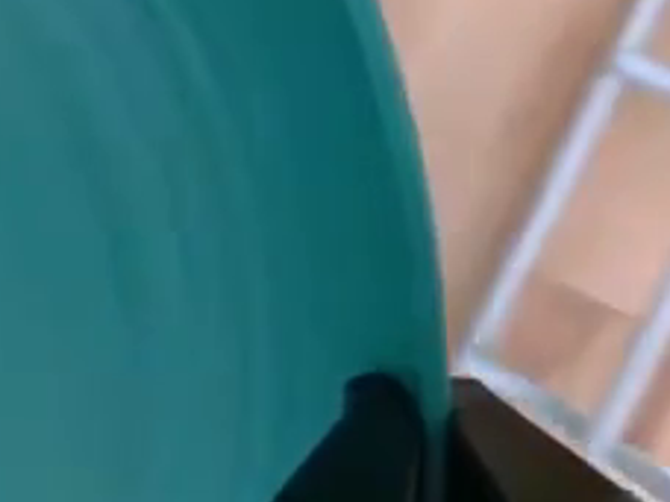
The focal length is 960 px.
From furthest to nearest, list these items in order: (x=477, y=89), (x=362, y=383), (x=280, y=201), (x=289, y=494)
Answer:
(x=477, y=89), (x=280, y=201), (x=362, y=383), (x=289, y=494)

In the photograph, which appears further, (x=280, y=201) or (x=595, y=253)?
(x=595, y=253)

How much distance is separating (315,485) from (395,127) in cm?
5.0

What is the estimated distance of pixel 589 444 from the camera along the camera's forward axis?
21.4 centimetres

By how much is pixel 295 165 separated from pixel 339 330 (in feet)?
0.072

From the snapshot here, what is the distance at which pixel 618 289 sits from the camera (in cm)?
21.4

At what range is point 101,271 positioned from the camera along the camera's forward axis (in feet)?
0.461

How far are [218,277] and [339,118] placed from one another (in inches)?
1.28

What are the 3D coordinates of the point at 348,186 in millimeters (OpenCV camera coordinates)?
(2, -8, 117)

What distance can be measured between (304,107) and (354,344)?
0.031 m

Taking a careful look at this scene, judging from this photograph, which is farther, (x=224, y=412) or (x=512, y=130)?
(x=512, y=130)

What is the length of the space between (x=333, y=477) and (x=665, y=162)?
0.156m

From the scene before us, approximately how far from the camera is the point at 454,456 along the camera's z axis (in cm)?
8.8

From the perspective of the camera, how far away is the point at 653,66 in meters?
0.200

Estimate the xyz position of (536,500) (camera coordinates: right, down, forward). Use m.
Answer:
(0.015, 0.019, 0.073)

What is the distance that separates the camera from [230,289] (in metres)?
0.134

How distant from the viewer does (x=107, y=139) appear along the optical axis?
0.134 meters

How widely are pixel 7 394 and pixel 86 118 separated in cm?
4.6

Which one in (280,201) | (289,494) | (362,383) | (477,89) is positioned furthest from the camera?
(477,89)

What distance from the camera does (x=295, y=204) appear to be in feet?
0.406

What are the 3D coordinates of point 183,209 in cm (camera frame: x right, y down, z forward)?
(-2.1, -0.6, 13.4)

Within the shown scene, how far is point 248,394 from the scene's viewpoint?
13.6cm

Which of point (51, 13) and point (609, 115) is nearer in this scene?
point (51, 13)
